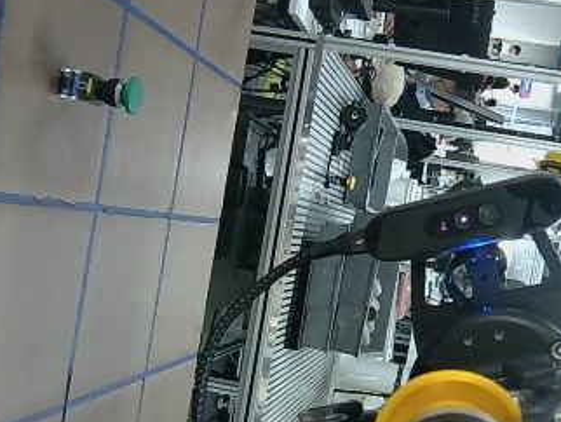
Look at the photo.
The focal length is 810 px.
The camera is separated from point column 178, row 68 by 1.2 m.
The scene depth at point column 481, row 189 is 0.3 m.
Given point column 194, row 100 and point column 298, row 147, the farther one from the lens is point column 298, row 147.
The distance of point column 182, row 98 from point column 295, row 11 is about 0.9 m.
Point column 133, row 265 and point column 295, row 11 differ in depth, and the closer of them is point column 133, row 265.
The 3D distance between point column 481, row 189 and point column 298, row 147 comes to 1.7 m.
The range from the camera to point column 182, row 98 is 1.2 m.
